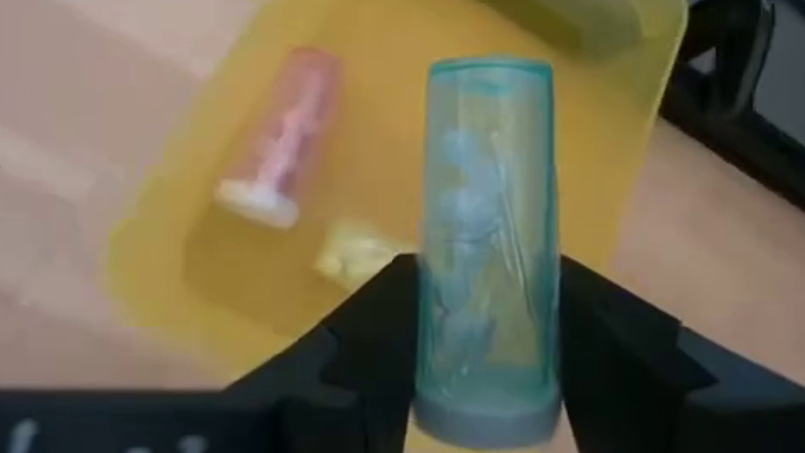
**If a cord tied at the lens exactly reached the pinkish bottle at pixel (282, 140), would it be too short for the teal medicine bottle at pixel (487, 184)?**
No

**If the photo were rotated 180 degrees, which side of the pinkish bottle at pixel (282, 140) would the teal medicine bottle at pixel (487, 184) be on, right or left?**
Left

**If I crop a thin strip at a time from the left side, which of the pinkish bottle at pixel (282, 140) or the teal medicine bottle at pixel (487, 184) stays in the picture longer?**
The teal medicine bottle

